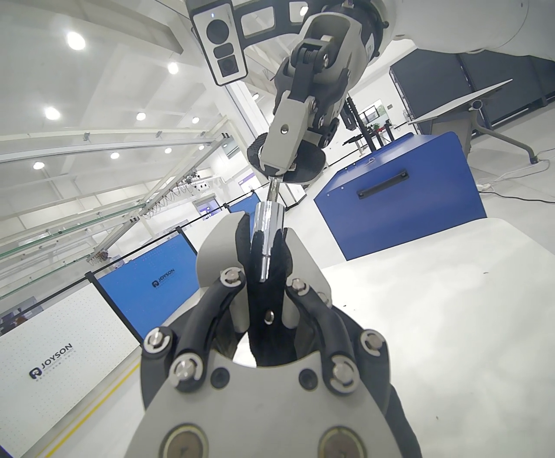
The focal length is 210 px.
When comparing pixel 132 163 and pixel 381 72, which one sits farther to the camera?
pixel 132 163

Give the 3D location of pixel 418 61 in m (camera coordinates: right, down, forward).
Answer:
(2.283, -2.558, 2.854)

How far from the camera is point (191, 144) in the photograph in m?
5.584

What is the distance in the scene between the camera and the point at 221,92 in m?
4.625

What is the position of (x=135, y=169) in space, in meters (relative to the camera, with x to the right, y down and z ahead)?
(-3.755, -1.831, 5.857)

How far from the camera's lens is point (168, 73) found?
397.2cm

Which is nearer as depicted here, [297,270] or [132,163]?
[297,270]

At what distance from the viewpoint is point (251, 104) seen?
5.095 metres

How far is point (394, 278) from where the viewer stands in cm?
46.5

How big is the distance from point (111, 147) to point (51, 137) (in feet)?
3.344

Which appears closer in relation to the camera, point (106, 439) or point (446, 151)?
point (446, 151)

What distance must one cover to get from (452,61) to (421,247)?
12.926ft

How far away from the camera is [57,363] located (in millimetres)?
2100

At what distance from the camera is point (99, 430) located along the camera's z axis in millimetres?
1497

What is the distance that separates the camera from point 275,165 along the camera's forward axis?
142 millimetres

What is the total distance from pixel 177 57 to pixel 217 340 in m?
5.197

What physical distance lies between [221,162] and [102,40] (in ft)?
14.149

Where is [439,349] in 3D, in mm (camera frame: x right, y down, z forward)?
(244, 164, 275)

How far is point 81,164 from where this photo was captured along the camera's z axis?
172.01 inches

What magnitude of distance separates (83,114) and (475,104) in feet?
17.963

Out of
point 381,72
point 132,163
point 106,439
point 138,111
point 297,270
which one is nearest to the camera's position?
point 297,270

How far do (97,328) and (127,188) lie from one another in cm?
492.4

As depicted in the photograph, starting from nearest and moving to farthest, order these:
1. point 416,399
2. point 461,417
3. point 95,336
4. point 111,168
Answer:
1. point 461,417
2. point 416,399
3. point 95,336
4. point 111,168
